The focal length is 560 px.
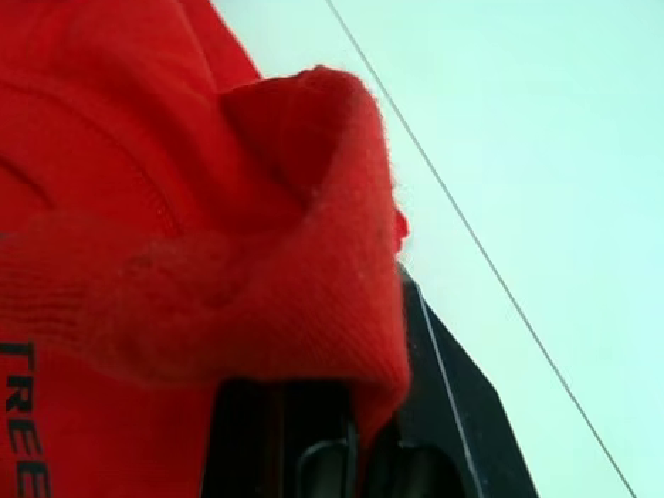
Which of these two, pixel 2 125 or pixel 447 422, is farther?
pixel 2 125

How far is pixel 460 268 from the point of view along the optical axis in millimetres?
210

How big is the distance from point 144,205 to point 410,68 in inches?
7.45

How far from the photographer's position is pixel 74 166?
118 millimetres

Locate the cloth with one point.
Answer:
(260,267)

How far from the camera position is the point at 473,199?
233 mm

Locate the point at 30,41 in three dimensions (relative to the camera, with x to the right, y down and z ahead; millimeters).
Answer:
(-80, -55, 142)

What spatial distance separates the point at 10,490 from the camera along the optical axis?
99 mm

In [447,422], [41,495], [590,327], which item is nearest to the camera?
[447,422]

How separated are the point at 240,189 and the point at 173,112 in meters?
0.028

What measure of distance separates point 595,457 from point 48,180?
7.16 inches

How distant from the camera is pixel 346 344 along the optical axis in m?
0.060

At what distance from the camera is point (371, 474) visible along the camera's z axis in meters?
0.063

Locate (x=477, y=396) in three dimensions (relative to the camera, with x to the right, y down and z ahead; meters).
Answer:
(0.017, 0.017, 0.065)

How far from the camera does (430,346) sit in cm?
6.8

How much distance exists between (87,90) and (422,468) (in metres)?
0.117

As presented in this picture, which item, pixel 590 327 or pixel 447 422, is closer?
pixel 447 422

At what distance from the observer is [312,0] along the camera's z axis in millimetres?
265
